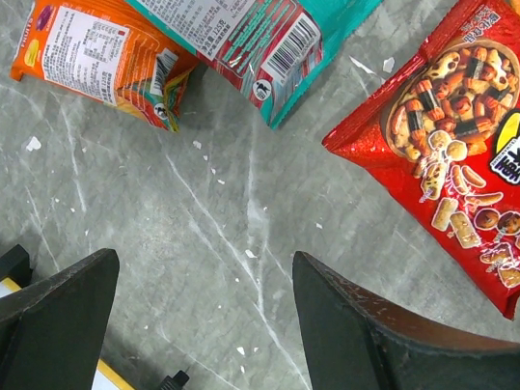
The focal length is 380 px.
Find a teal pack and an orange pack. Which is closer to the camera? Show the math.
Teal pack: at (268, 34), depth ≈ 20.6 cm
Orange pack: at (88, 43), depth ≈ 23.0 cm
Comparison: 20.6 < 23.0
Closer to the camera: teal pack
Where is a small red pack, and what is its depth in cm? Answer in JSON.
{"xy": [439, 135], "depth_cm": 19.2}
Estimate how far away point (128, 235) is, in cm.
27.7
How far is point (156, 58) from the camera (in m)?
0.23
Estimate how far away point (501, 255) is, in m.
0.19
